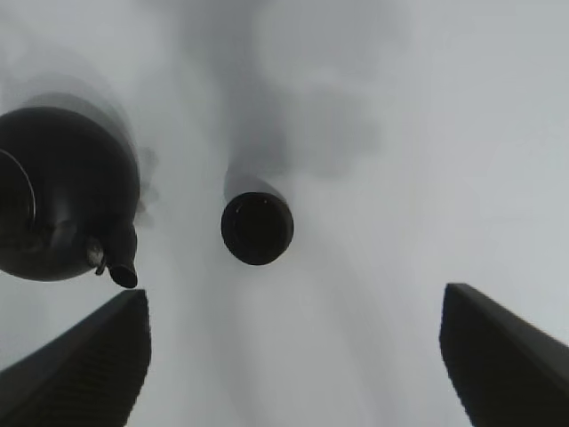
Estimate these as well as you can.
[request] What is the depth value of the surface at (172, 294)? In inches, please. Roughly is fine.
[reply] 13 in
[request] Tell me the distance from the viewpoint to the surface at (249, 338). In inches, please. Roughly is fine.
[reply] 13 in
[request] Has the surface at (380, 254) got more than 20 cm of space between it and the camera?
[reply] Yes
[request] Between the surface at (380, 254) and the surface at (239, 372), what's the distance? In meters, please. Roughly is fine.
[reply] 0.14 m
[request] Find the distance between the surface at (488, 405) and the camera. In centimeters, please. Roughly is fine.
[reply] 10 cm
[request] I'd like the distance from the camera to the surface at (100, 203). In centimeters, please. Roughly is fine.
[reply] 26 cm
